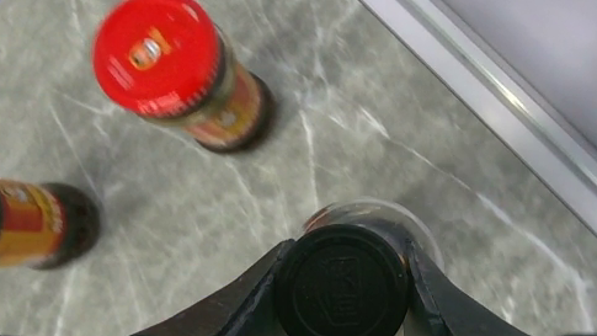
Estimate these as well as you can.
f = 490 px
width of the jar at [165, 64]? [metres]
That'd be about 0.060 m.
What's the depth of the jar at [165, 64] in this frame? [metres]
About 0.241 m.
